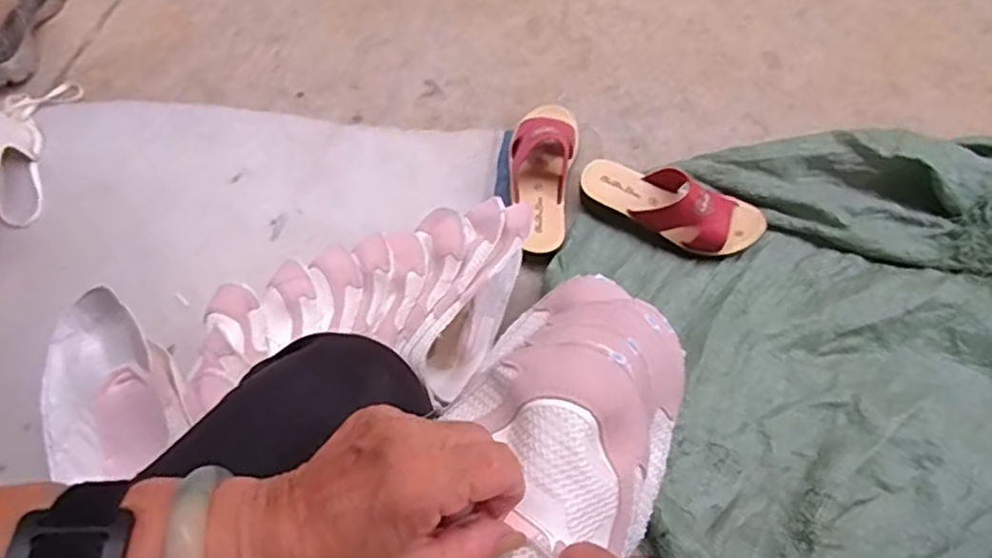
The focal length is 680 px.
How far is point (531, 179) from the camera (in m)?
0.84
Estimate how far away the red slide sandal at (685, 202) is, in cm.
84.6
